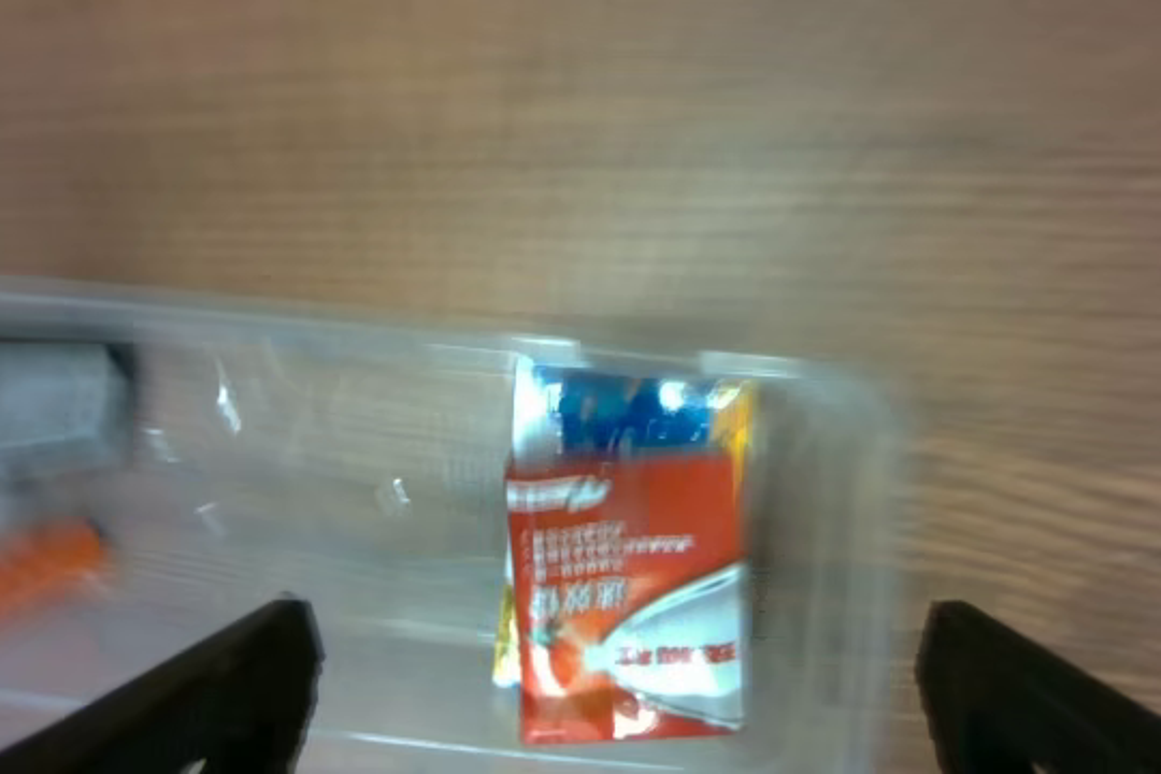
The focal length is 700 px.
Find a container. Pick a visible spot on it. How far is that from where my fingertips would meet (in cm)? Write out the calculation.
Where the fingertips would meet: at (607, 640), depth ≈ 9.5 cm
Container: at (306, 486), depth ≈ 28.4 cm
Ahead = object depth - fingertip depth = 28.4 - 9.5 = 18.9 cm
Right of the fingertips ≈ -12.3 cm
Down from the fingertips ≈ 0.7 cm
Total distance = sqrt(ahead^2 + right^2 + down^2) = sqrt(18.9^2 + (-12.3)^2 + 0.7^2) = 22.6 cm
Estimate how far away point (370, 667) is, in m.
0.28
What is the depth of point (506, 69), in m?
0.27
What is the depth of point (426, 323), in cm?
27.9
